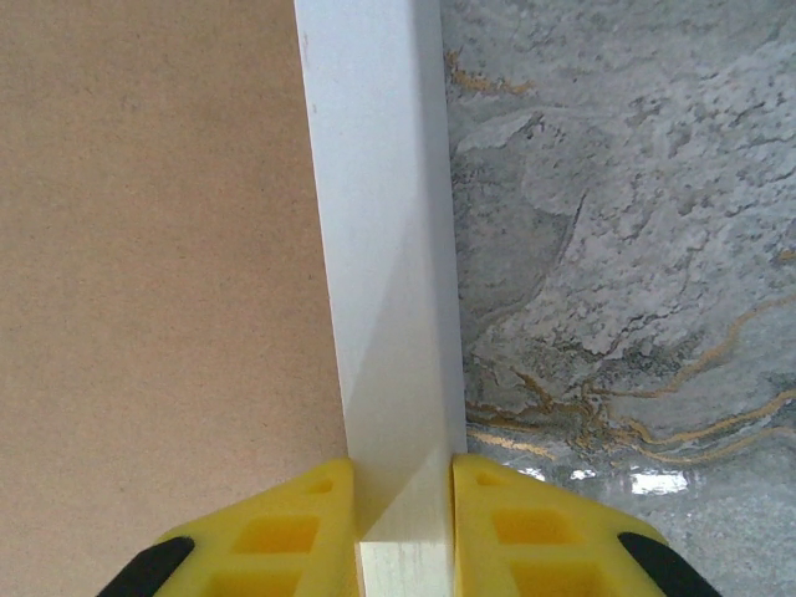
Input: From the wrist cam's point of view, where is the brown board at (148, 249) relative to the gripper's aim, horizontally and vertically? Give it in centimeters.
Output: 6.0 to the left; 3.4 up
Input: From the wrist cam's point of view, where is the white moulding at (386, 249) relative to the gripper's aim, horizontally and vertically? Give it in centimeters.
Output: 0.3 to the left; 4.5 up
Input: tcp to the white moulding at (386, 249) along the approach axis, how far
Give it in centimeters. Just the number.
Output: 0.8
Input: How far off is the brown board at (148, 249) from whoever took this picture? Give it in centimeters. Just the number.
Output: 11.5
